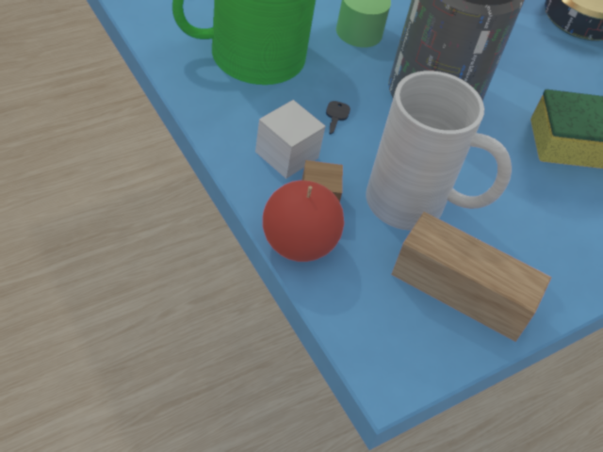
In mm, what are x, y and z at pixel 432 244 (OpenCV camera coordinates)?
(95, 13, 577)

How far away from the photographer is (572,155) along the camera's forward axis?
69.7 cm

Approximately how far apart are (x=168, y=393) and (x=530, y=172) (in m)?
0.918

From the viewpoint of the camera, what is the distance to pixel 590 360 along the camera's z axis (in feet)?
5.204

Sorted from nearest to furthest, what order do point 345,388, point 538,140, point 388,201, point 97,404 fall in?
point 345,388
point 388,201
point 538,140
point 97,404

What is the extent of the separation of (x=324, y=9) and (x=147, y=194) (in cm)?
97.6

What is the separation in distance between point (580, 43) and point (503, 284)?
37.7cm

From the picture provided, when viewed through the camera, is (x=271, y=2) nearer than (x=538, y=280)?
No

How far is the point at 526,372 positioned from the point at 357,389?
109.5 centimetres

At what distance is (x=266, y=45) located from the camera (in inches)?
27.02

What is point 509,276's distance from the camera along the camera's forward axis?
568 millimetres

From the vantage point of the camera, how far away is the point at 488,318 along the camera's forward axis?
0.582 meters

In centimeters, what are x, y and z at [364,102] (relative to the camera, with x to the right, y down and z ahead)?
(5.7, -11.3, 72.5)

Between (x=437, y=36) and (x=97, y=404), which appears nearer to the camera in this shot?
(x=437, y=36)

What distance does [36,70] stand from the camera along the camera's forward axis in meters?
1.891

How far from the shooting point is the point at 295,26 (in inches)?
26.84

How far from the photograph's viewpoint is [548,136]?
688 mm
